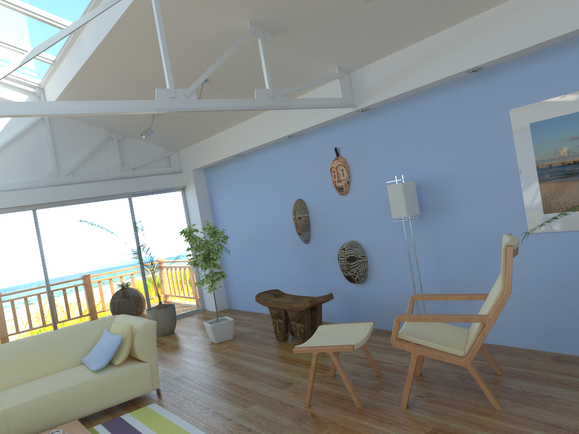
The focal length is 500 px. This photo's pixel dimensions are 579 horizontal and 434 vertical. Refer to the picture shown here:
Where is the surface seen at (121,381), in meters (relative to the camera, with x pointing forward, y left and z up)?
(4.06, 1.36, -1.33)

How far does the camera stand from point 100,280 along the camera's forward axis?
7069mm

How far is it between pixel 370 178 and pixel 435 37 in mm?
1506

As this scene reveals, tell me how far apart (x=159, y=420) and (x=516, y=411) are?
2.45 meters

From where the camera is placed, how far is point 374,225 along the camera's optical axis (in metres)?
5.04

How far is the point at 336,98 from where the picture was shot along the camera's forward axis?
4.58 metres

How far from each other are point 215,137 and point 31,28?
2.51 m

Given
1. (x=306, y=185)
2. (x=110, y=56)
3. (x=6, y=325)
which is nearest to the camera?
(x=110, y=56)

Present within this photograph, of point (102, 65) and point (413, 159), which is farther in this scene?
point (102, 65)

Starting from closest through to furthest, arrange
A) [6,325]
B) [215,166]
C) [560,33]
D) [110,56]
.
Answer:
1. [560,33]
2. [110,56]
3. [6,325]
4. [215,166]

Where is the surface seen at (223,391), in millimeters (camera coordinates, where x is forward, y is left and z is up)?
(4141, 544, -1441)

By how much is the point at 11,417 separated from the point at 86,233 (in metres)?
3.71

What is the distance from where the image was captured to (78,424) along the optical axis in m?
3.36

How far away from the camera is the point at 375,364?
154 inches

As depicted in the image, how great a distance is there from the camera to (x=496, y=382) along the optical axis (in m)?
3.40

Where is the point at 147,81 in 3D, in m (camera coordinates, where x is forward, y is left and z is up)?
(5.49, 1.55, 1.48)

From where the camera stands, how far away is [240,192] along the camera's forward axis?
699cm

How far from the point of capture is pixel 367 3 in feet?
12.0

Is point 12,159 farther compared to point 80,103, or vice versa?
point 12,159

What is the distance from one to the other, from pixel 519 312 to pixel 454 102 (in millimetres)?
1759

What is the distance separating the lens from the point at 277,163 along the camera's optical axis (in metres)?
6.18

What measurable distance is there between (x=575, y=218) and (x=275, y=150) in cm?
355

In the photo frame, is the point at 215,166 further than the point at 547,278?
Yes
